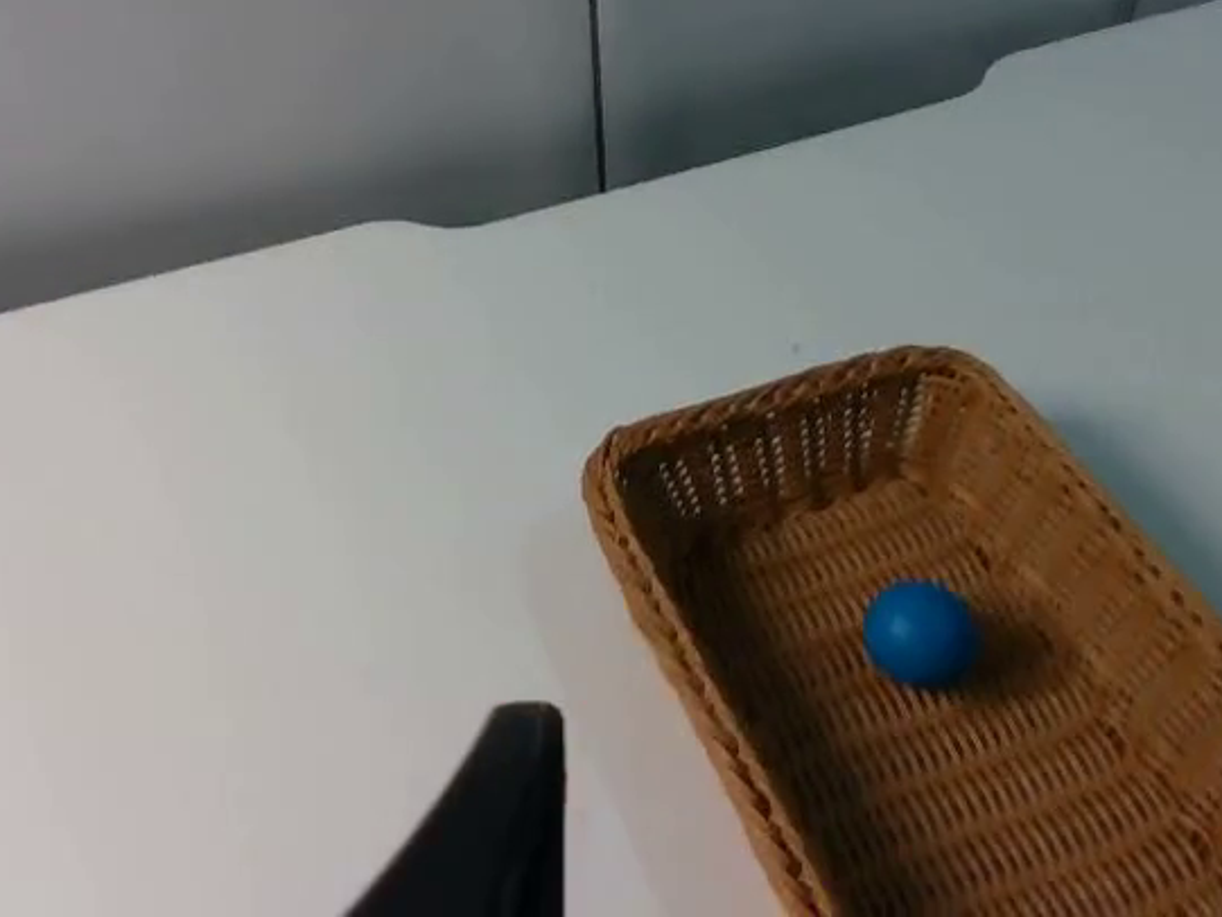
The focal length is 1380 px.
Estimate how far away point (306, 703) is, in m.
0.57
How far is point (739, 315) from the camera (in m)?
0.74
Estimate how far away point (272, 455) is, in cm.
67.6
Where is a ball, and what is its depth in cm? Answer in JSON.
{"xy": [918, 633], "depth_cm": 53.8}
